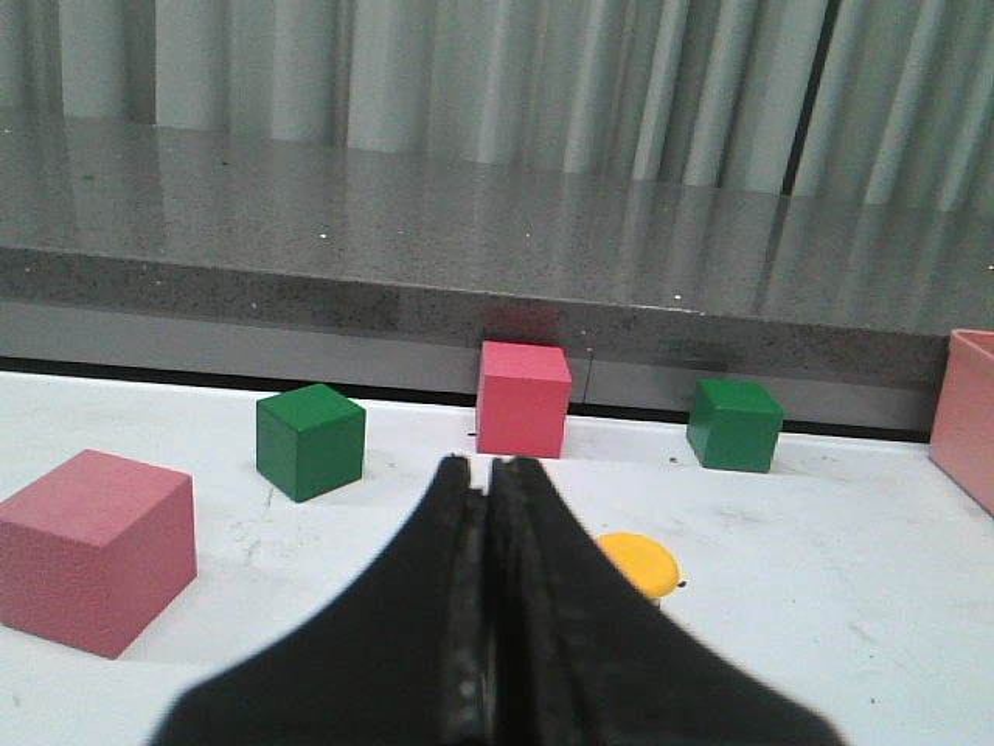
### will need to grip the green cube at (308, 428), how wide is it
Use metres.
0.064 m

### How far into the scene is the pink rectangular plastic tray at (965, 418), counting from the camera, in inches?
21.7 in

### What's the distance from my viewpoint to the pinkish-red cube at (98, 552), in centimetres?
31.2 cm

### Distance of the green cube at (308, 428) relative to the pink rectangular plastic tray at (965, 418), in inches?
18.0 in

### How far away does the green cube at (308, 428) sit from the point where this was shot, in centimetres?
43.9 cm

